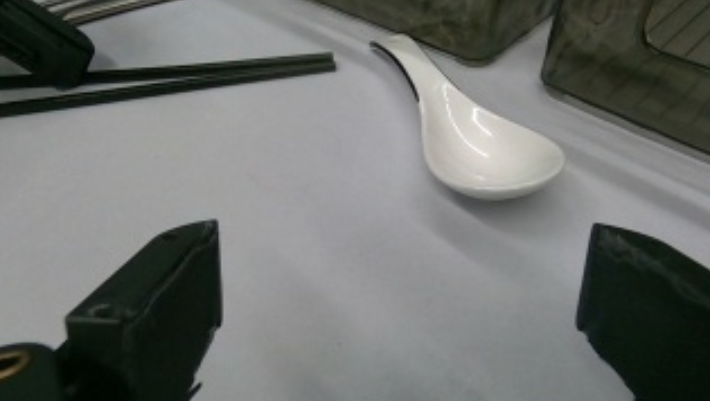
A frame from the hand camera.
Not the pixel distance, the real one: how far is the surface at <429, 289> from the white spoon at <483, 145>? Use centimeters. 5.9 centimeters
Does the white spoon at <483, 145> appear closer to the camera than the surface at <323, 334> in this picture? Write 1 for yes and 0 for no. 0
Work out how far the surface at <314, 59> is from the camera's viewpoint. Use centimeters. 24.0 centimeters
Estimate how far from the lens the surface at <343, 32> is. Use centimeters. 26.1 centimeters
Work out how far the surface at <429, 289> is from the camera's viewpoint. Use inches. 5.9 inches
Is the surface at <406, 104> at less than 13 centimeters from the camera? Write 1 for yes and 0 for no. 0
